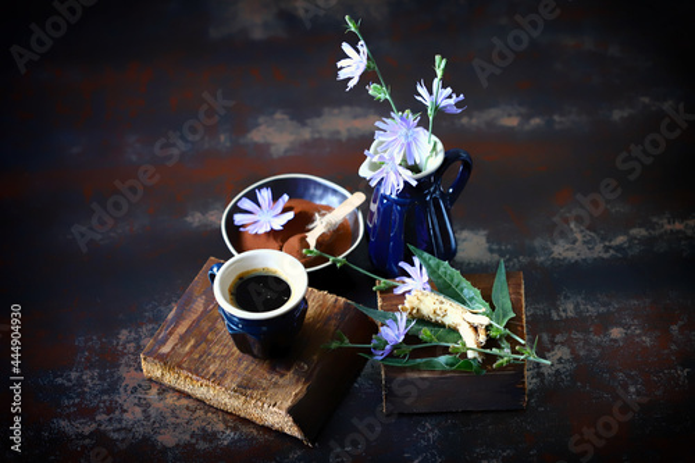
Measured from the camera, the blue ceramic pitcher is 88.6 centimeters away.
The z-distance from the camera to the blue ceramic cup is 82.5 centimeters.
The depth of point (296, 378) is 85.3 centimeters.
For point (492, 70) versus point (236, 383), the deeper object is point (492, 70).
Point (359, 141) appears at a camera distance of 104.5 centimeters.
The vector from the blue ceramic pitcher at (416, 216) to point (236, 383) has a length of 16.9 centimeters.
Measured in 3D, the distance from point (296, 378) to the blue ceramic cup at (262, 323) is 5.3 centimeters.
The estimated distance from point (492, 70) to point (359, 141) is 14.7 centimeters.
